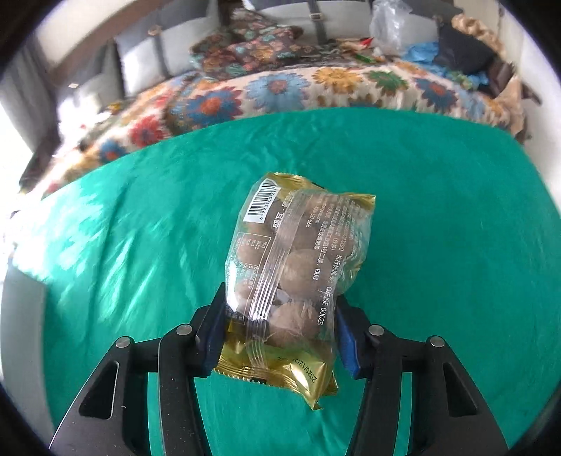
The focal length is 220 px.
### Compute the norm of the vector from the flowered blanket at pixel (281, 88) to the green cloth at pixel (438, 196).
~46.6 cm

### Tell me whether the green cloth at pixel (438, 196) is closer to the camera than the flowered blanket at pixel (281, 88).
yep

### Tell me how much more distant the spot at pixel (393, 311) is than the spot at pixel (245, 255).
~2.2 cm

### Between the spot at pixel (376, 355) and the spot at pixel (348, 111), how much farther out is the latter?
~18.2 cm

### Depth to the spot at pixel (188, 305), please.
~15.2 cm

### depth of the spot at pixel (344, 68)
~48.3 cm

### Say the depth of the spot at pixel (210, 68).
~51.4 cm

